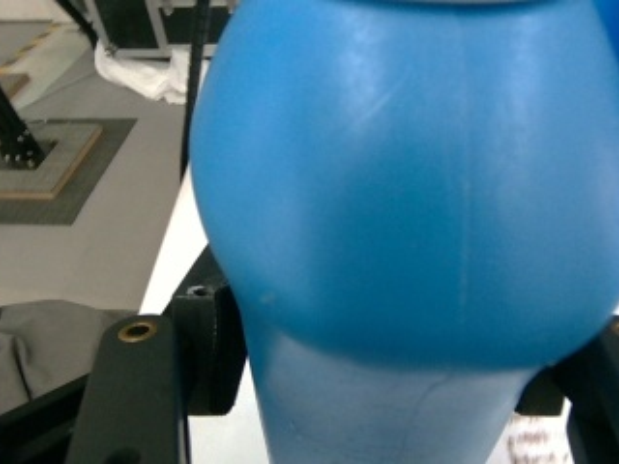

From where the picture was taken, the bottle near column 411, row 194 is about 0.05m away.
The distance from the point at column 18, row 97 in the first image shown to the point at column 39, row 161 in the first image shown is 0.60m.
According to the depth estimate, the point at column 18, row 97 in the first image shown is 1.85m from the camera.
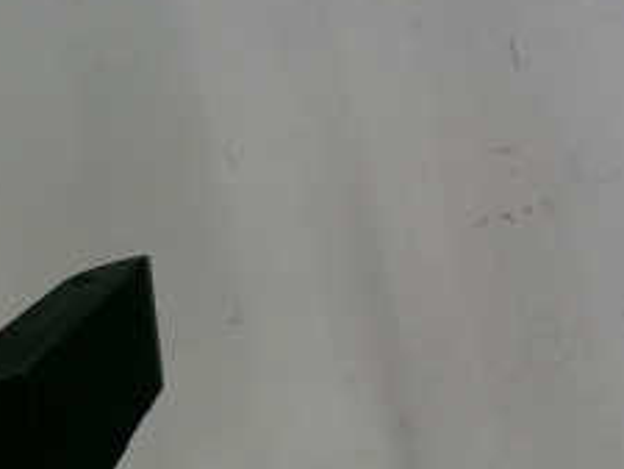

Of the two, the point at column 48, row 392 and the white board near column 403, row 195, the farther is the white board near column 403, row 195.
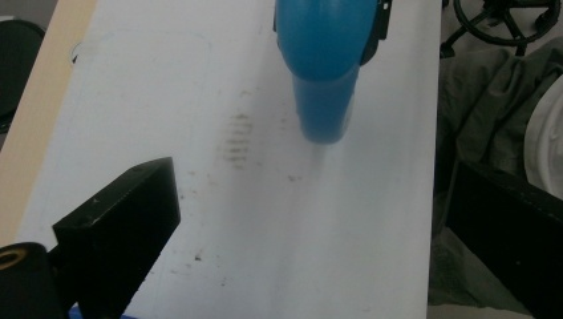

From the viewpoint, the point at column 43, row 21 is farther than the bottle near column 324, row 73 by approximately 0.69m.
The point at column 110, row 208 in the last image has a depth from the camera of 0.06m.
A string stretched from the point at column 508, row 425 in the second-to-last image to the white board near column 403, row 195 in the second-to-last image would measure 0.10m.
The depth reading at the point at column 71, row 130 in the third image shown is 0.40m.
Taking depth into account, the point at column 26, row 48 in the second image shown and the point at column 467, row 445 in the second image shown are 0.24m apart.
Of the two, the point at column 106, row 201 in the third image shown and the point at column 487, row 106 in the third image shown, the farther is the point at column 487, row 106 in the third image shown.
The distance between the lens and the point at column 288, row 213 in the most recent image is 0.34m.
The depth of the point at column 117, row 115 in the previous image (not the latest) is 0.25m.
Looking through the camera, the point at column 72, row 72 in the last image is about 0.43m away.
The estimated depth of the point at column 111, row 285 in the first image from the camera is 1.13m.
